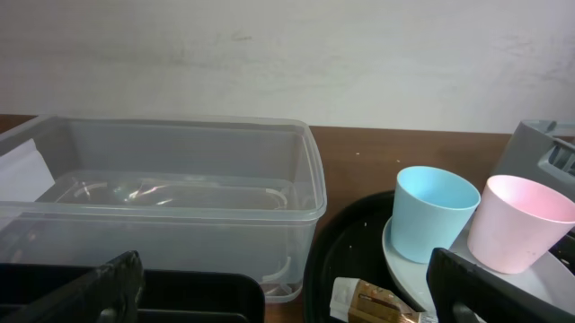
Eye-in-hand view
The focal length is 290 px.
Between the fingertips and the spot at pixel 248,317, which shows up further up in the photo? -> the fingertips
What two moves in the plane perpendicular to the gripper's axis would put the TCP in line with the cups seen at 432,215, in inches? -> right: 5.4, down: 3.6
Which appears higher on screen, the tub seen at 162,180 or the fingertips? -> the tub seen at 162,180
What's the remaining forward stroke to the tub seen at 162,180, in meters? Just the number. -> 0.293
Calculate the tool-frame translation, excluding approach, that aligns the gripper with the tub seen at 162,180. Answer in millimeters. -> left: 181, down: 136
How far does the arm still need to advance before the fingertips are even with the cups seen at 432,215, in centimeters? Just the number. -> 15.2
